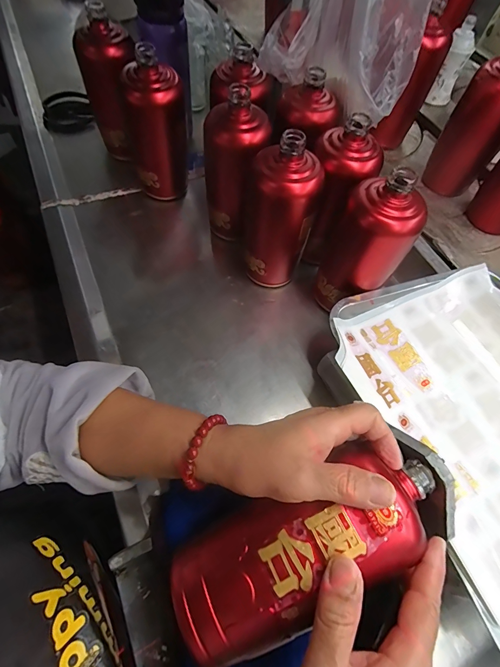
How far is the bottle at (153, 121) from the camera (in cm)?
46.8
